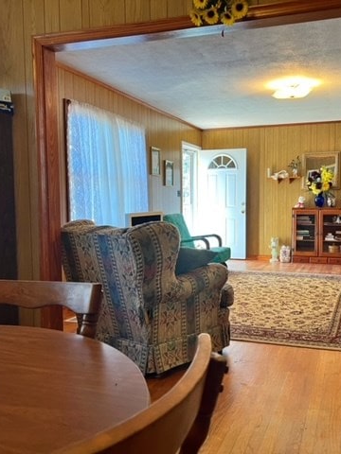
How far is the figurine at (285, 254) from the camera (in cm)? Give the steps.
Edges: (285, 244), (284, 262)
Actual size: about 30.6 cm
Size in the image = sqrt((285 - 284)^2 + (262 - 244)^2) = 18 px
Focal length: about 420 px
Depth = focal length * actual size / size in the image = 420 * 30.6 / 18 = 714.0 cm
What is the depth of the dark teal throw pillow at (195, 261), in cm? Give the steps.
Edges: (176, 261), (213, 261)
Actual size: about 24.2 cm
Size in the image = 213 - 176 = 37 px
Depth = focal length * actual size / size in the image = 420 * 24.2 / 37 = 274.7 cm
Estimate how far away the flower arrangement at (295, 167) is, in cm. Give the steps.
Edges: (296, 156), (296, 177)
Actual size: about 35.7 cm
Size in the image = 177 - 156 = 21 px
Depth = focal length * actual size / size in the image = 420 * 35.7 / 21 = 714.0 cm
